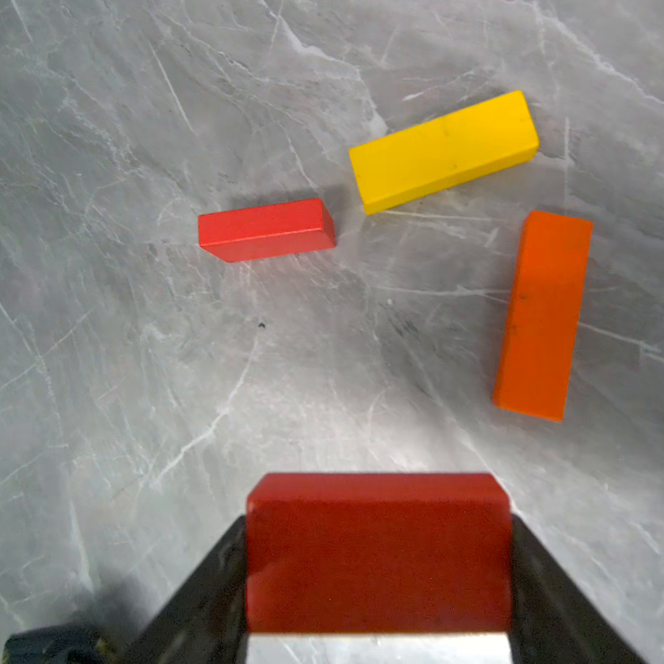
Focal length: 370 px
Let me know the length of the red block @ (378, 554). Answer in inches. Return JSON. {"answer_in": 2.3}
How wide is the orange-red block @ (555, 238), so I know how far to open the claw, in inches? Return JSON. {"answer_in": 1.2}
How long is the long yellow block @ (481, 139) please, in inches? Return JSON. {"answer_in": 3.5}
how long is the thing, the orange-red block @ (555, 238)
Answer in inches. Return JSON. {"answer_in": 3.5}
